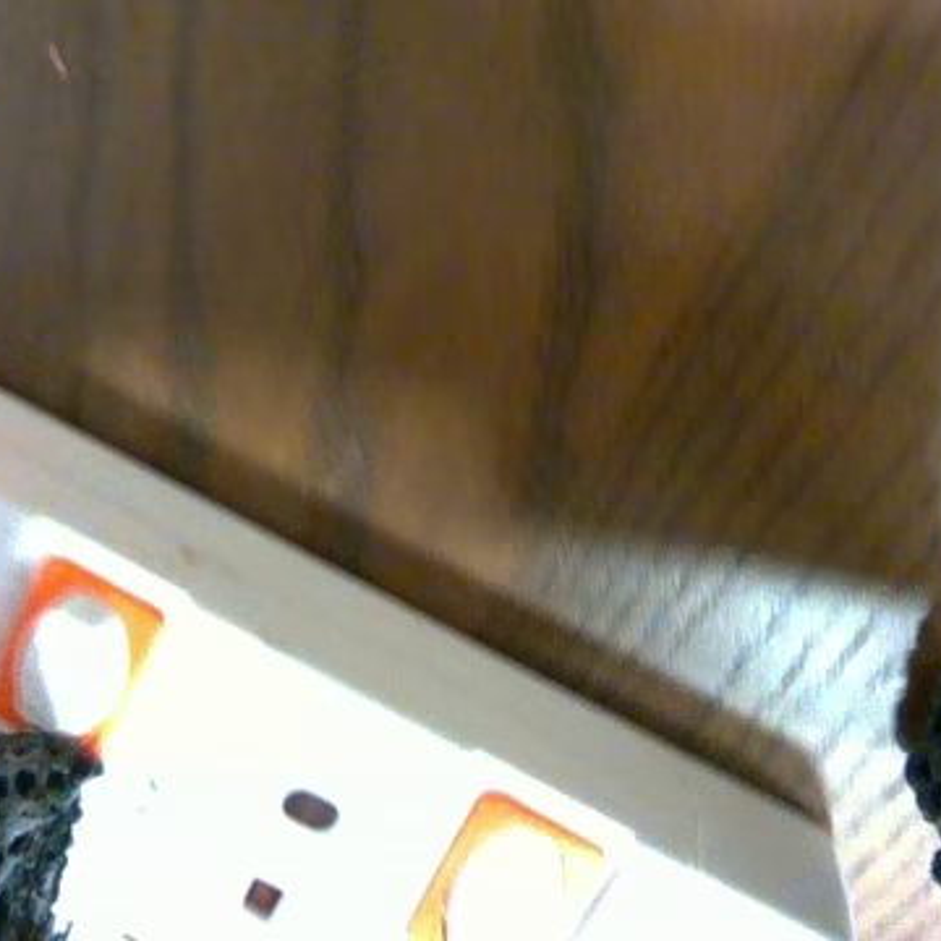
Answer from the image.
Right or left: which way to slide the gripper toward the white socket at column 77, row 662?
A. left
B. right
A. left
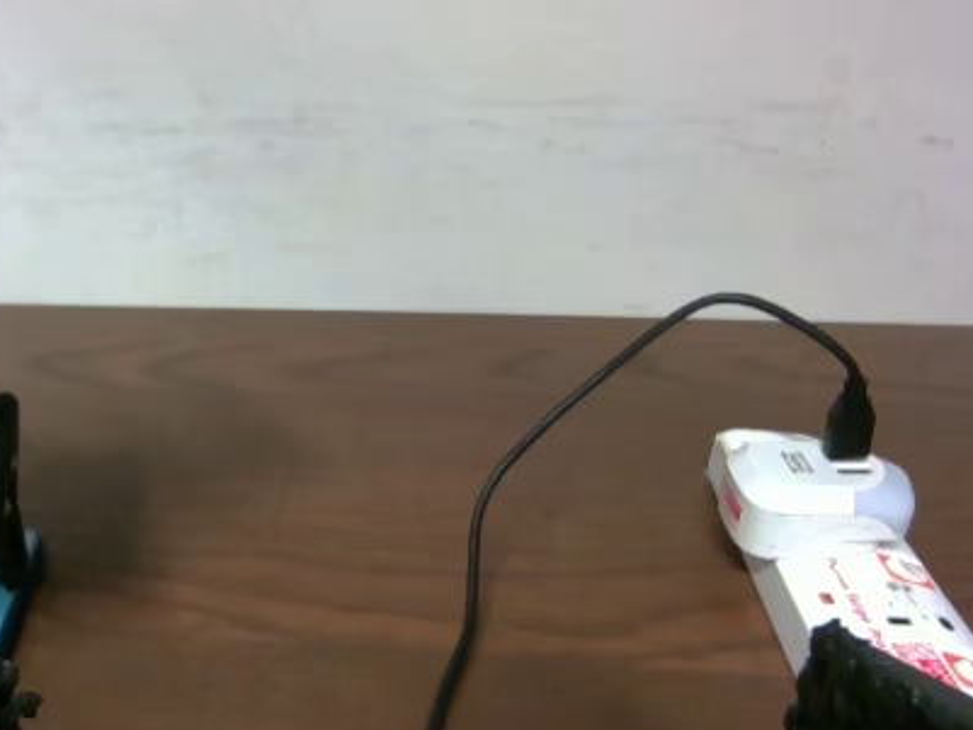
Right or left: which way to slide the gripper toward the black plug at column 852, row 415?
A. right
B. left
A. right
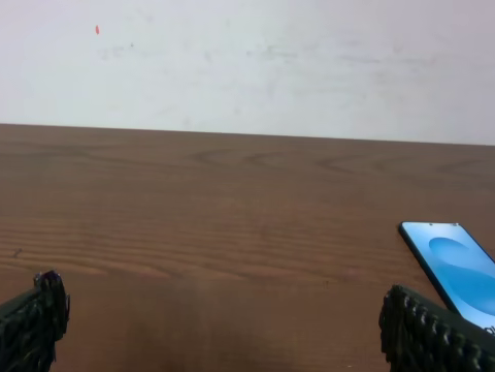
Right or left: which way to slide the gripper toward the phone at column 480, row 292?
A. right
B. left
A. right
